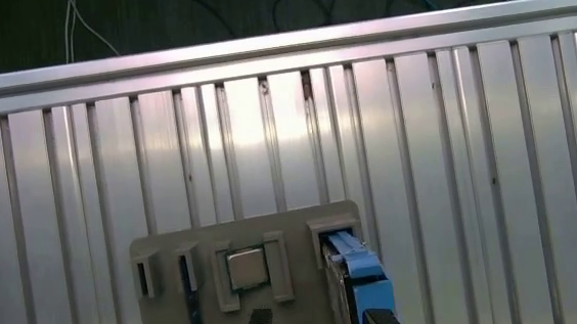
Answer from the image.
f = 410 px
* **grip width for the chip (metres):** 0.033
* **depth to the holder (metres):** 0.359
* **farther of the disk and the chip:** chip
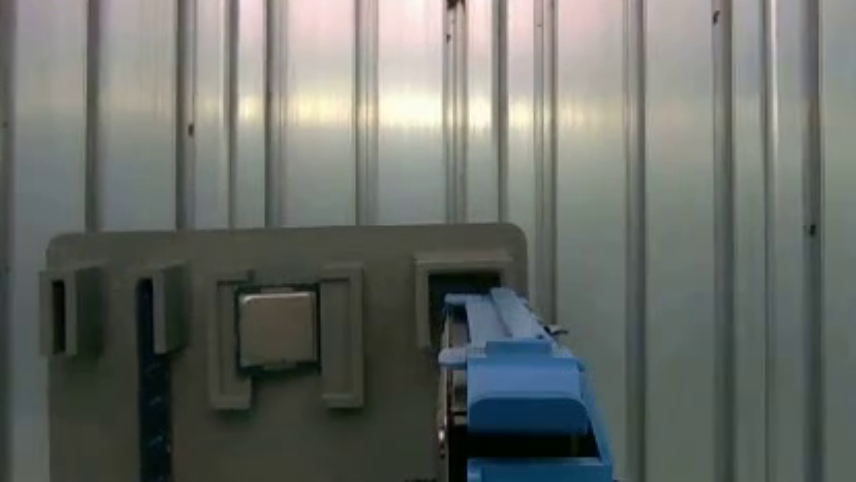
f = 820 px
* **depth to the chip (metres):** 0.344
